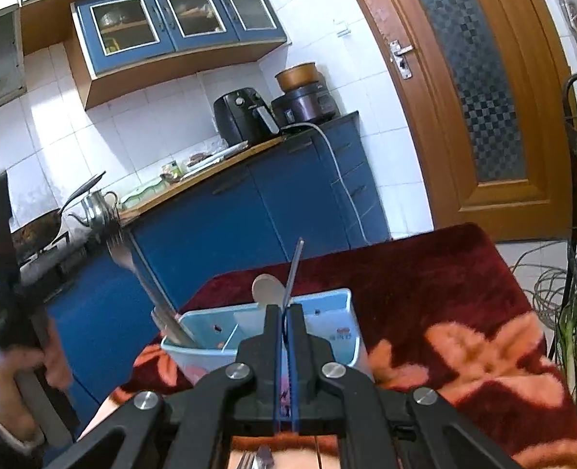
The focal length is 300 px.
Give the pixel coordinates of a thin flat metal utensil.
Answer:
[294, 270]

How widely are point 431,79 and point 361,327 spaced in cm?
117.5

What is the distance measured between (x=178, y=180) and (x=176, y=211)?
336 millimetres

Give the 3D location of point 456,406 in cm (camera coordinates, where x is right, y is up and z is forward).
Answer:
(14.1, -14.2, 18.8)

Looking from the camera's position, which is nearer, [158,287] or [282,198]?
[158,287]

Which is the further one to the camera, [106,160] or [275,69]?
[275,69]

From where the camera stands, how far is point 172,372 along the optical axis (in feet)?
1.265

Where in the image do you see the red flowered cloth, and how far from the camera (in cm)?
(463,337), 25.4 cm

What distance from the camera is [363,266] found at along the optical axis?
1.520 feet

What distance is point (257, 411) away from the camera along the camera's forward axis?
0.230 ft

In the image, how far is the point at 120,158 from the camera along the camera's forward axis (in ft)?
3.745

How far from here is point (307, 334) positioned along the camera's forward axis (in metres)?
0.102

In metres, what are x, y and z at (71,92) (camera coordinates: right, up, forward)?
(-0.967, 0.646, 0.952)

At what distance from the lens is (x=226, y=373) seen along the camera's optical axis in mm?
79

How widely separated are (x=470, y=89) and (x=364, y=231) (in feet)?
2.930

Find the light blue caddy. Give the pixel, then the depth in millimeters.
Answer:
[342, 313], 254 millimeters

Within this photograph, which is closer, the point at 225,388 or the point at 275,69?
the point at 225,388

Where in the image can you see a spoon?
(267, 289)

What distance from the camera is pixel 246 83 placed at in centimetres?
159.9

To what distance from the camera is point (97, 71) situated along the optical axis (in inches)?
31.00

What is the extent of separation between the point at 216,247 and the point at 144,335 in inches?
14.09
